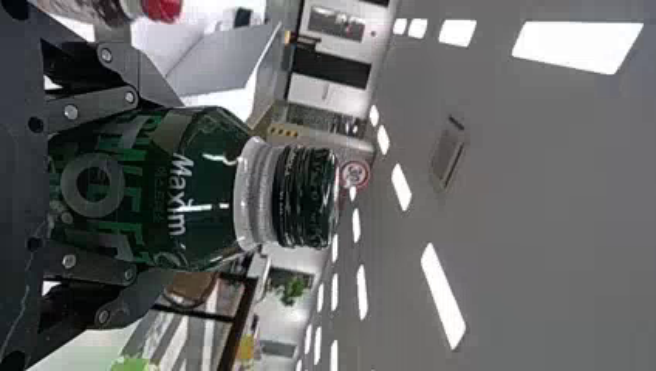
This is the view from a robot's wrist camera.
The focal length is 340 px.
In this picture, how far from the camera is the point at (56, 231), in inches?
4.6 in
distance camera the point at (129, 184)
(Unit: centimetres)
11.2 cm
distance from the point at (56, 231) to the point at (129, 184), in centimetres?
3.3 cm
